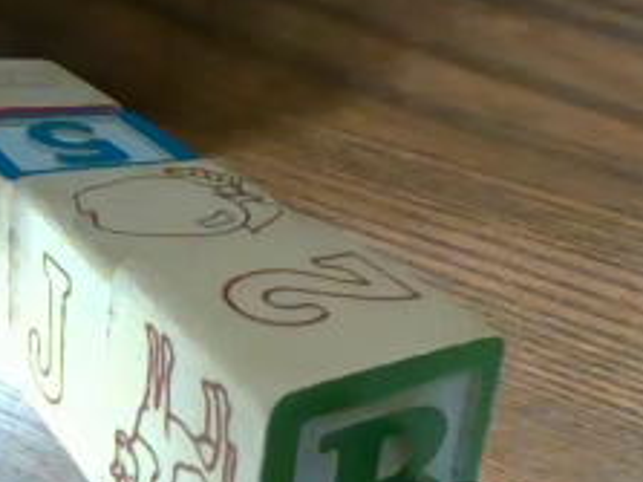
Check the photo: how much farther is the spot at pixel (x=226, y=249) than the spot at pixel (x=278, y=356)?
21 mm.
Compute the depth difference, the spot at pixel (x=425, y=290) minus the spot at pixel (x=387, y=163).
-54 mm.
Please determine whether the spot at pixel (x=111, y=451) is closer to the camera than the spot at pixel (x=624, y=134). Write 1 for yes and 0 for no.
1
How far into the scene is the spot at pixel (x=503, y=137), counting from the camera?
148 mm.
